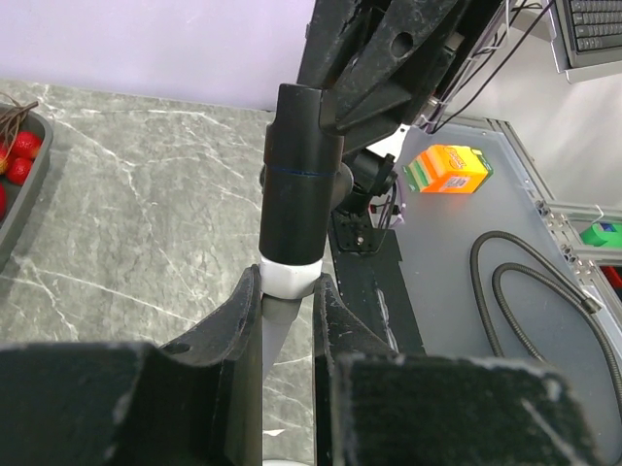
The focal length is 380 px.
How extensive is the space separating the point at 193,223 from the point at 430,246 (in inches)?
16.19

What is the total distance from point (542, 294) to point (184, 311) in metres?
0.62

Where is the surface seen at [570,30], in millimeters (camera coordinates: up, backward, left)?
(317, -582, -403)

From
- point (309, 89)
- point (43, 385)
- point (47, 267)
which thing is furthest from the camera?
point (47, 267)

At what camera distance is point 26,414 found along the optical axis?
3.1cm

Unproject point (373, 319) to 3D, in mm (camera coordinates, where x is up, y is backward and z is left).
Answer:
(-127, -573, -96)

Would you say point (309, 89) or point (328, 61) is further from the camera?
point (328, 61)

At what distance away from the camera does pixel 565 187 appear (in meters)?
1.37

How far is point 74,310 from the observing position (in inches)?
18.68

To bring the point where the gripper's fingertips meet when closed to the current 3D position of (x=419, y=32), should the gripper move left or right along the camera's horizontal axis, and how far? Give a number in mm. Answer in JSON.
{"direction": "right", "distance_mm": 45}

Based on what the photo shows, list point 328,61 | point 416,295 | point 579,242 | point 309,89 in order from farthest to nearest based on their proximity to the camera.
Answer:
point 579,242 > point 416,295 > point 328,61 > point 309,89

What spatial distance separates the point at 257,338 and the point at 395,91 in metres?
0.13

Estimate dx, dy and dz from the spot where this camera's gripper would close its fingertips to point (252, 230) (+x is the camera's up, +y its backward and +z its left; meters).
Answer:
(0.025, -0.465, 0.087)

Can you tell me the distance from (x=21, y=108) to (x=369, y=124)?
58.3 cm

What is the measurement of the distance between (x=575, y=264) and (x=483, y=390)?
35.24 inches

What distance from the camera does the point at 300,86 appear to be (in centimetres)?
10.9

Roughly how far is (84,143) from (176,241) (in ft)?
0.81

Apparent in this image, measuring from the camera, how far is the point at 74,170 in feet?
1.94

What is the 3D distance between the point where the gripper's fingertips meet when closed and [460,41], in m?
0.12

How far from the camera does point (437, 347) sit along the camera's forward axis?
574mm

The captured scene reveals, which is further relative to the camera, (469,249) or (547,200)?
(547,200)

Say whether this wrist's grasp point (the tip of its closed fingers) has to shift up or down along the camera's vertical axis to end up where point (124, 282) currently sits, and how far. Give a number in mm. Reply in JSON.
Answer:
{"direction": "down", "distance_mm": 46}

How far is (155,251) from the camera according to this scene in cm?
54.9

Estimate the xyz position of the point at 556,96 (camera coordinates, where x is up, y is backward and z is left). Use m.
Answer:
(0.380, -1.028, -0.674)

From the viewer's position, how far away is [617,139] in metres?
1.20

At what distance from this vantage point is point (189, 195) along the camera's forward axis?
2.037 ft

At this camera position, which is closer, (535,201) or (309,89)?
(309,89)
